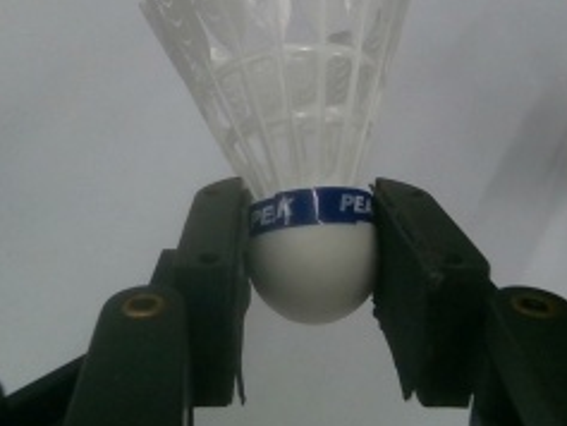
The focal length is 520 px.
> Which one is more in the foreground, the spot at (x=513, y=70) or the shuttlecock at (x=290, y=84)?
A: the spot at (x=513, y=70) B: the shuttlecock at (x=290, y=84)
B
> Tell me if the spot at (x=293, y=412) is beyond 50 centimetres from the camera.
A: No B: Yes
A
> Report the depth value at the spot at (x=407, y=149).
A: 32 centimetres B: 69 centimetres
A
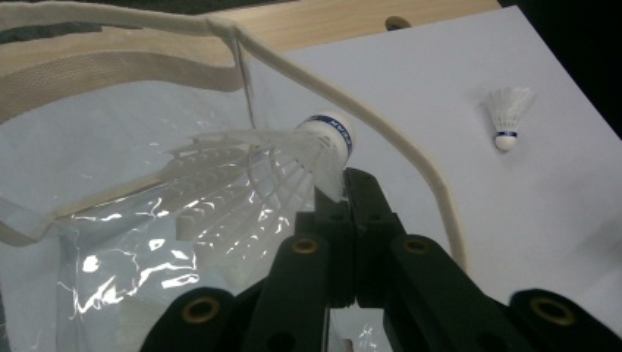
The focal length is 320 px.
> Which one is more in the foreground, the spot at (x=596, y=308) or the spot at (x=470, y=25)?
A: the spot at (x=596, y=308) B: the spot at (x=470, y=25)
A
> Tell me if the spot at (x=305, y=107) is beyond 22 centimetres from the camera.
A: Yes B: No
A
> Report the depth value at the spot at (x=47, y=160).
A: 22 centimetres B: 31 centimetres
B
